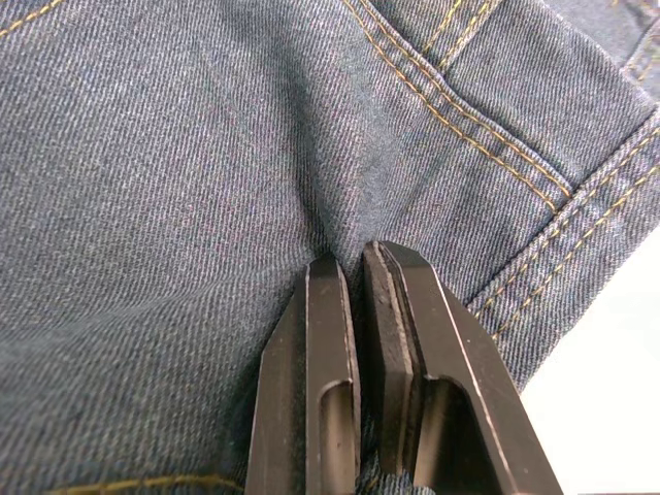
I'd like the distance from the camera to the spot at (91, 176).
88 millimetres
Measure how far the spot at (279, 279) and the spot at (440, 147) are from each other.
57 millimetres
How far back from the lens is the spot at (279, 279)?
87 millimetres
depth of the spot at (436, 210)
104 millimetres
